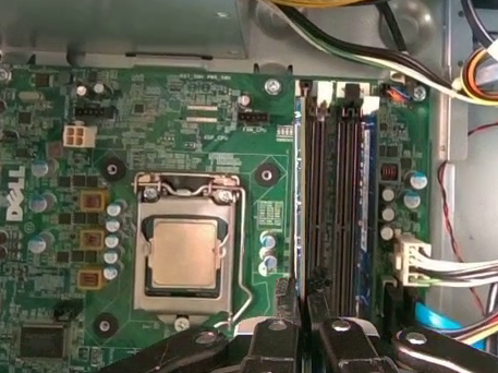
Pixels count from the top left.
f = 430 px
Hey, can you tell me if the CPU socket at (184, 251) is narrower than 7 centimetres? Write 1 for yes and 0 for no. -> 1
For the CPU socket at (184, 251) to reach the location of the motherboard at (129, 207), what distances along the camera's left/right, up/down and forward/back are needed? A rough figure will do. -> 3 centimetres left, 2 centimetres up, 0 centimetres forward
